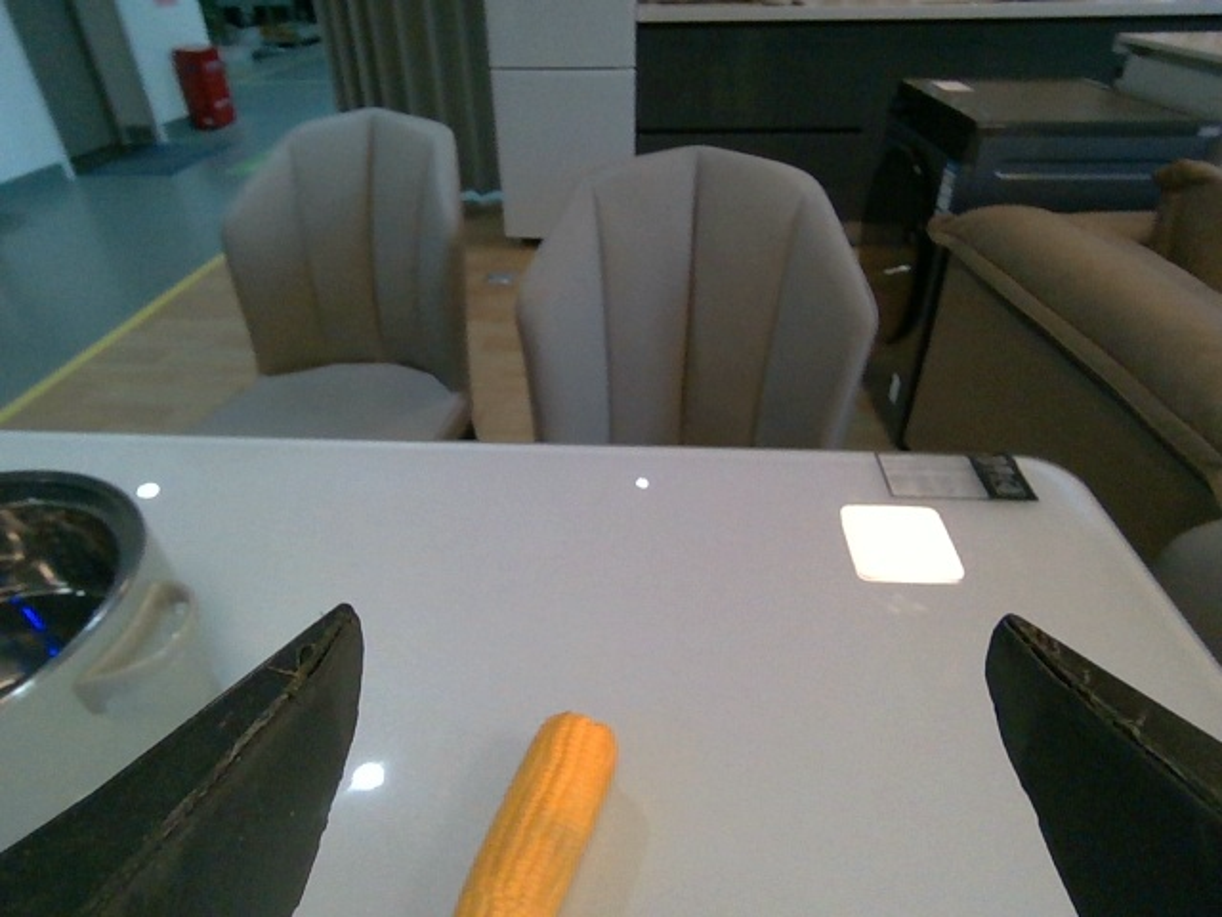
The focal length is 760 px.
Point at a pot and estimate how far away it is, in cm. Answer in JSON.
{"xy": [104, 667], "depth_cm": 36.1}
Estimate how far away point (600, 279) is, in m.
1.001
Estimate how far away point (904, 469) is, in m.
0.750
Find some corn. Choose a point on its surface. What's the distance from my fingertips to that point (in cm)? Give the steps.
Where the fingertips would meet: at (671, 638), depth: about 10.0 cm
Corn: at (524, 868), depth: about 35.8 cm
Forward = object depth - fingertip depth = 35.8 - 10.0 = 25.8 cm
Right of the fingertips: about -4.9 cm
Down from the fingertips: about 16.7 cm
Distance = sqrt(forward^2 + right^2 + down^2) = sqrt(25.8^2 + (-4.9)^2 + 16.7^2) = 31.1 cm
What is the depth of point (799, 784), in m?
0.456
